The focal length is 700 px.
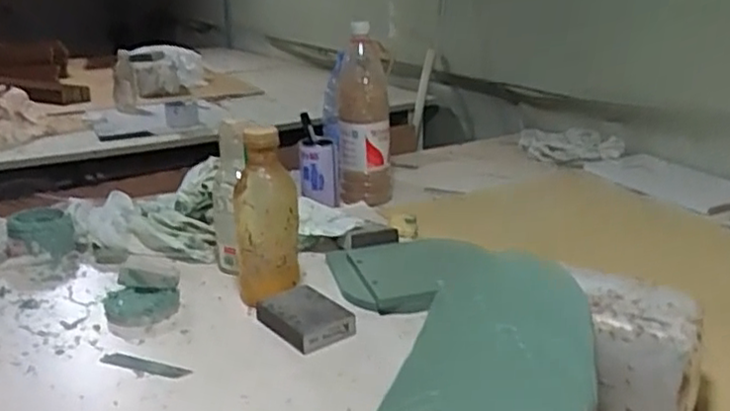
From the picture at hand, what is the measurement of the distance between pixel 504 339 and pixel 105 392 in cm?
40.9

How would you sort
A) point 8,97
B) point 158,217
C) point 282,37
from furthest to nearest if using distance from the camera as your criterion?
point 282,37
point 8,97
point 158,217

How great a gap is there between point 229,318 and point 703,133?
946 mm

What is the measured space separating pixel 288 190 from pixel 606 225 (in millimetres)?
681

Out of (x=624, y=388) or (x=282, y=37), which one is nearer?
(x=624, y=388)

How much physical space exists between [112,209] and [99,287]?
186 mm

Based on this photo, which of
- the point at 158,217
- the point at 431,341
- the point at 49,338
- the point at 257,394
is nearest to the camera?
the point at 431,341

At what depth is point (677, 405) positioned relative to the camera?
57.4 centimetres

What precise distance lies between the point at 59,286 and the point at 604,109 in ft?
3.46

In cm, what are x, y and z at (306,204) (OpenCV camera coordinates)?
(-8.7, -0.2, 102.4)

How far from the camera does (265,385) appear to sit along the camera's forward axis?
2.232ft

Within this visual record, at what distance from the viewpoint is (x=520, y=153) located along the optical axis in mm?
1497

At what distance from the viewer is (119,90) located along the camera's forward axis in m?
2.07

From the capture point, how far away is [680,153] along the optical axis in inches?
52.50

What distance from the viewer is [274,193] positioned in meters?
0.79

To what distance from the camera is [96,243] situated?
0.99 metres

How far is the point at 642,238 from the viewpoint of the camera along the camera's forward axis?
1.23 m

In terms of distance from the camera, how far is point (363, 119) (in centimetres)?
117.2

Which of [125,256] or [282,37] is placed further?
[282,37]

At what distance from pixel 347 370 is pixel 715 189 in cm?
80.0

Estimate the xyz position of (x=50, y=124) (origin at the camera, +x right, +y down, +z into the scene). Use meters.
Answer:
(-0.840, -0.216, 1.860)

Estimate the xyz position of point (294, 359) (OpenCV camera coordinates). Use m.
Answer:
(-0.074, 0.162, 0.731)

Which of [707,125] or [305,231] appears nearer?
[305,231]
